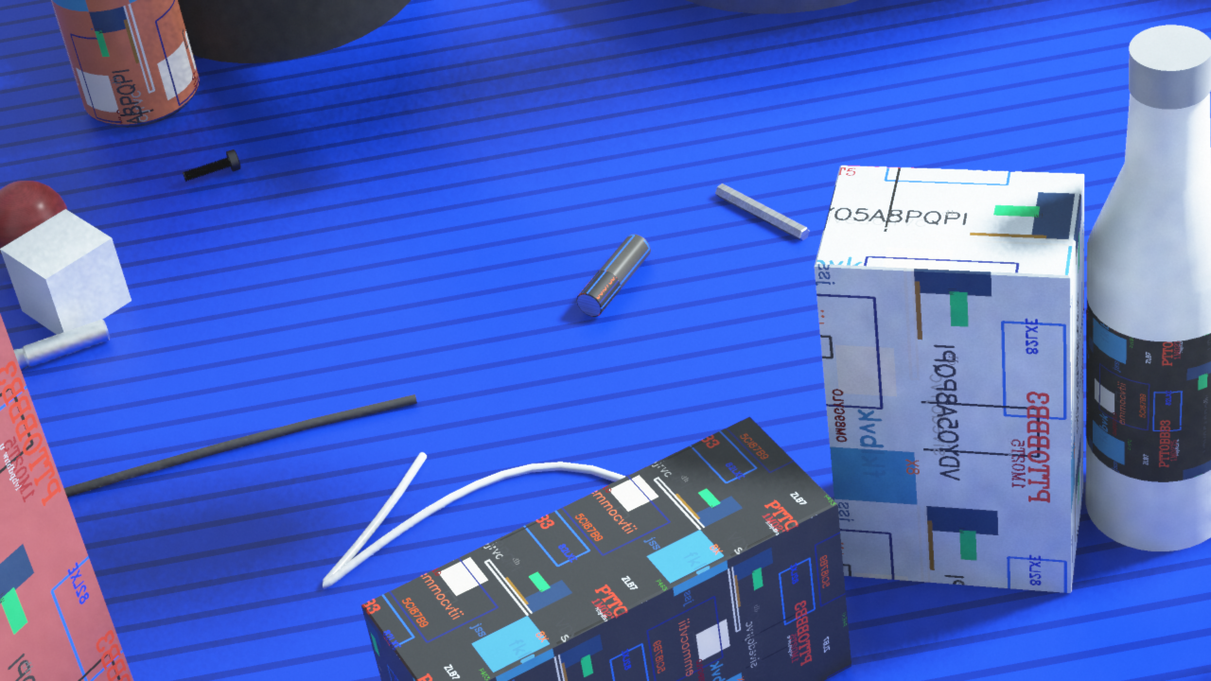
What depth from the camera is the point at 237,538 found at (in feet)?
3.598

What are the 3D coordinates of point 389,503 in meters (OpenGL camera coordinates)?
(-0.097, -0.073, -1.097)

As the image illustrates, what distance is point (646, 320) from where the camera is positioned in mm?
1179

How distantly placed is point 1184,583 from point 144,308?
53.5cm

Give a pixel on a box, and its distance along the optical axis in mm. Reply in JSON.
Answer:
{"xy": [955, 373], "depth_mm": 945}

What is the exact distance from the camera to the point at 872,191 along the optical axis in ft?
3.138

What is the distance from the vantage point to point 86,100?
1.361 m

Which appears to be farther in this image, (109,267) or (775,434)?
(109,267)

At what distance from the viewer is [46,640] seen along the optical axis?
982 mm

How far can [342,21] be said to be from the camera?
4.569 feet

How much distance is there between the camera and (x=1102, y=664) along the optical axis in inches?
38.53

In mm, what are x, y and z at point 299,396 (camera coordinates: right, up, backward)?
(-146, -27, -1167)

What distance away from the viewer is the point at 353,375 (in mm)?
1174

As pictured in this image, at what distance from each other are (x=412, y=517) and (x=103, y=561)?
0.460 ft

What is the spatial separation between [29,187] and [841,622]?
51.6cm

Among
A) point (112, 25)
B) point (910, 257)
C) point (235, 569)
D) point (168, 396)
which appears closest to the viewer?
point (910, 257)

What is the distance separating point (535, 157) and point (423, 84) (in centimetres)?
10.3

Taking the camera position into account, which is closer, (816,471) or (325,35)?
(816,471)
